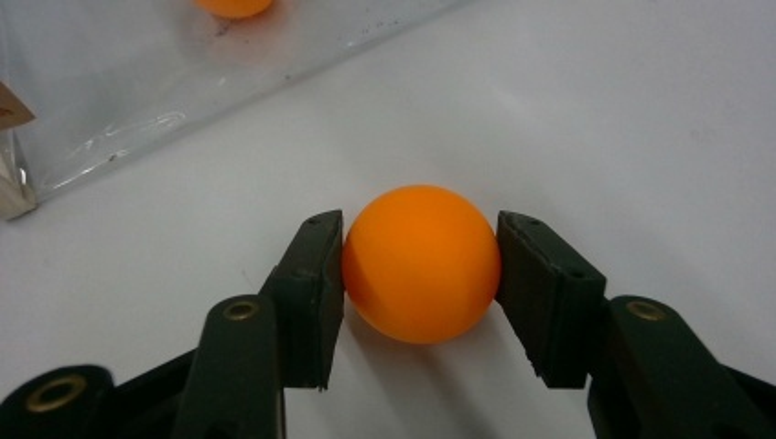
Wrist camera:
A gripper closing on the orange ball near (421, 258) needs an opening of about 3 centimeters.
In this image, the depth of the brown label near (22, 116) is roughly 10 centimeters.
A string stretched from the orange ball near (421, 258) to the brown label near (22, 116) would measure 11 centimeters.
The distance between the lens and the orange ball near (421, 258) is 8 centimeters.
